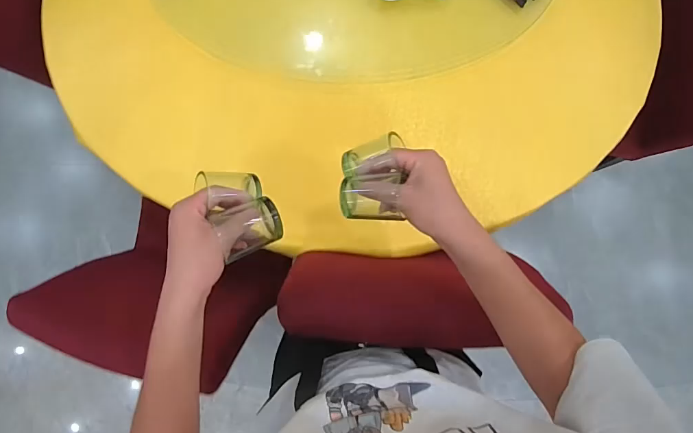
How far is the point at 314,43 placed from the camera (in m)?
0.715

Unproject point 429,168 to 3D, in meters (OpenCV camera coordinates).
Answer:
(0.086, -0.049, 0.426)

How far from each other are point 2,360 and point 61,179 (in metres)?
1.053

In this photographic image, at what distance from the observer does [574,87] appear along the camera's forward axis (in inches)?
27.27

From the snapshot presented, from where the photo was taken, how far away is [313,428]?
0.379m

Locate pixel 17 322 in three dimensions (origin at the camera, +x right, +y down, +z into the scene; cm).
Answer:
(-55.1, 17.6, 53.6)

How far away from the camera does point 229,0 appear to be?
72.4 centimetres

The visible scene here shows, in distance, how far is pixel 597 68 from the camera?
691 mm

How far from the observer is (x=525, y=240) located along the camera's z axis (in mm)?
1527

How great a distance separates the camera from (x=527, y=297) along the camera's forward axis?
38.3 cm

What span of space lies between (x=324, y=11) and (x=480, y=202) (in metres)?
0.447

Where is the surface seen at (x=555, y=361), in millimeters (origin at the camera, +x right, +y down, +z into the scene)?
(212, 144, 371)

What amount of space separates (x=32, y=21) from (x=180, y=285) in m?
0.911

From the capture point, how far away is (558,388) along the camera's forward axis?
1.240 ft

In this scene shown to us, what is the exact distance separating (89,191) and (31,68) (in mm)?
909

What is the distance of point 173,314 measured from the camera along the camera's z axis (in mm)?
368

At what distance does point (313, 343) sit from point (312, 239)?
0.599 feet
